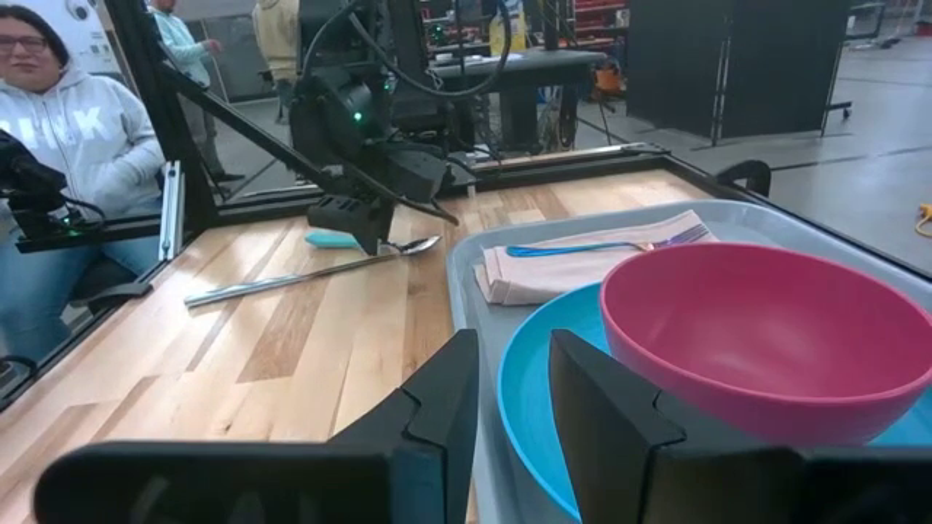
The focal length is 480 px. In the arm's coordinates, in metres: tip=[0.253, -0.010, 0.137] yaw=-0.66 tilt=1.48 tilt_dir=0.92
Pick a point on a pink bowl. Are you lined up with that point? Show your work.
Pink bowl: pixel (768, 334)
Where the gripper would land if it went straight down: below the picture
Offset right in the picture ~ 0.172 m
Offset up in the picture ~ 0.157 m
Picture right, in the arm's axes = (cos(yaw), sin(yaw)) = (cos(-0.66), sin(-0.66)) = (0.790, -0.613)
Picture up, in the arm's axes = (-sin(yaw), cos(yaw)) = (0.613, 0.790)
Move = offset right * picture right + offset up * picture up = 0.172 * (0.790, -0.613) + 0.157 * (0.613, 0.790) = (0.232, 0.019) m
Target = tip + move = (0.253, -0.010) + (0.232, 0.019) = (0.485, 0.009) m
Length of the move = sqrt(0.232**2 + 0.019**2) = 0.233 m
Lined up (within 0.02 m)? 0.233 >= 0.02, so no
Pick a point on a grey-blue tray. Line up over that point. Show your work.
Grey-blue tray: pixel (513, 499)
Where the gripper would land if it went straight down: below the picture
Offset right in the picture ~ 0.002 m
Offset up in the picture ~ 0.075 m
Picture right, in the arm's axes = (cos(yaw), sin(yaw)) = (cos(-0.66), sin(-0.66)) = (0.790, -0.613)
Picture up, in the arm's axes = (-sin(yaw), cos(yaw)) = (0.613, 0.790)
Move = offset right * picture right + offset up * picture up = 0.002 * (0.790, -0.613) + 0.075 * (0.613, 0.790) = (0.048, 0.058) m
Target = tip + move = (0.253, -0.010) + (0.048, 0.058) = (0.301, 0.048) m
Length of the move = sqrt(0.048**2 + 0.058**2) = 0.075 m
Lined up already (within 0.02 m)? 0.075 >= 0.02, so no
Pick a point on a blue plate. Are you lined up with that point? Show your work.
Blue plate: pixel (571, 313)
Where the gripper would land if it went straight down: below the picture
Offset right in the picture ~ 0.060 m
Offset up in the picture ~ 0.218 m
Picture right, in the arm's axes = (cos(yaw), sin(yaw)) = (cos(-0.66), sin(-0.66)) = (0.790, -0.613)
Picture up, in the arm's axes = (-sin(yaw), cos(yaw)) = (0.613, 0.790)
Move = offset right * picture right + offset up * picture up = 0.060 * (0.790, -0.613) + 0.218 * (0.613, 0.790) = (0.181, 0.135) m
Target = tip + move = (0.253, -0.010) + (0.181, 0.135) = (0.434, 0.125) m
Length of the move = sqrt(0.181**2 + 0.135**2) = 0.226 m
Lined up (within 0.02 m)? 0.226 >= 0.02, so no
